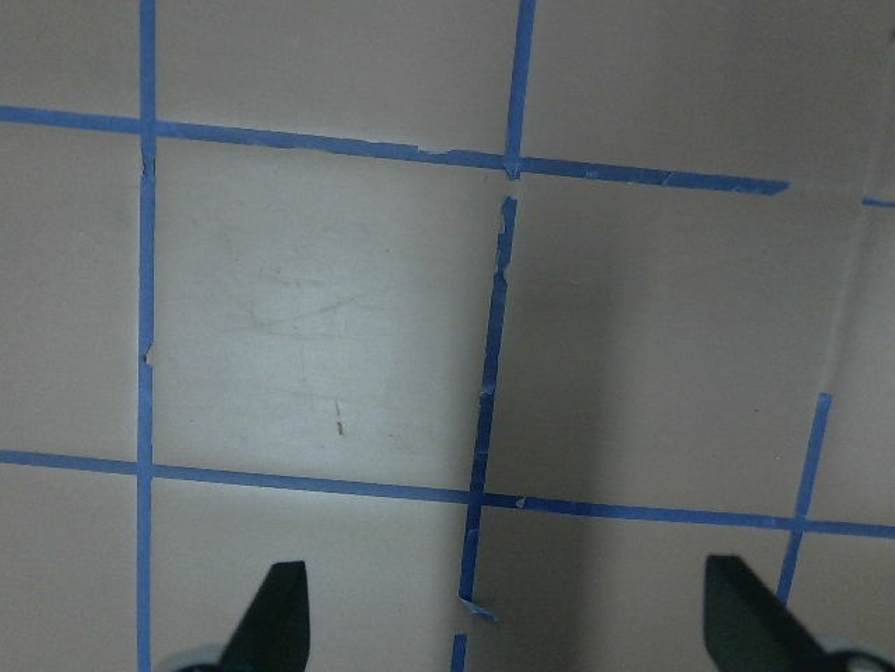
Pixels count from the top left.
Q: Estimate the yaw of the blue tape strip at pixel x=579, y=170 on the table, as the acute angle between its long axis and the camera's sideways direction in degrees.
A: 5
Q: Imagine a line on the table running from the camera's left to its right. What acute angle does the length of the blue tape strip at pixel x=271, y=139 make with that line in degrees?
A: 5
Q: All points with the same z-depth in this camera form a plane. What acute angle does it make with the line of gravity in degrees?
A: 79
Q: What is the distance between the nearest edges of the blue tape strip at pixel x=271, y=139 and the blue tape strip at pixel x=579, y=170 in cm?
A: 1.3
